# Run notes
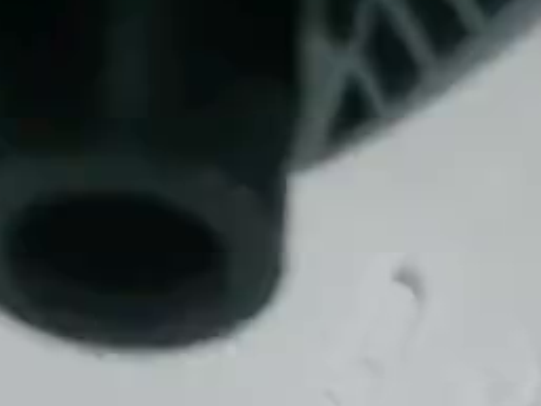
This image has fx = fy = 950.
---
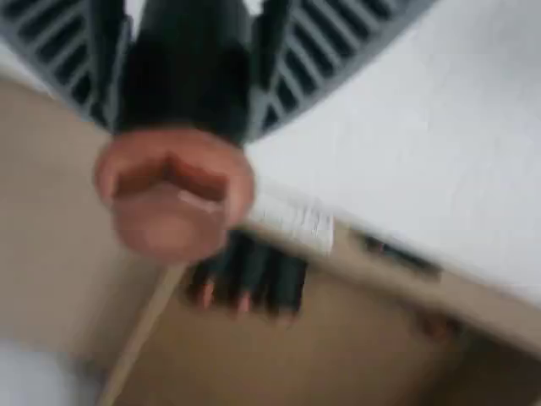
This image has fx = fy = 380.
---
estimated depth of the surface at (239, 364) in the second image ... 29 cm
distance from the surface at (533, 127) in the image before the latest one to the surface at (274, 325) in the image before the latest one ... 7 cm
